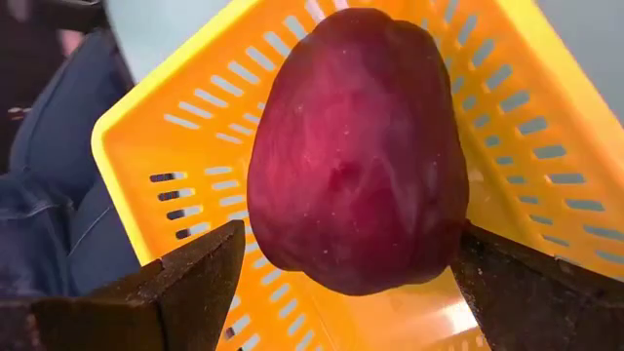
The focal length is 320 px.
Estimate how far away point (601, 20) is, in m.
0.089
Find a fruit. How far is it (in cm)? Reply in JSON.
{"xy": [358, 180], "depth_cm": 7.2}
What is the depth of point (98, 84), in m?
0.586
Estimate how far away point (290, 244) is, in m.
0.084
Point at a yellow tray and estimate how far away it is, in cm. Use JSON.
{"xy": [536, 87], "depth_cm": 6.5}
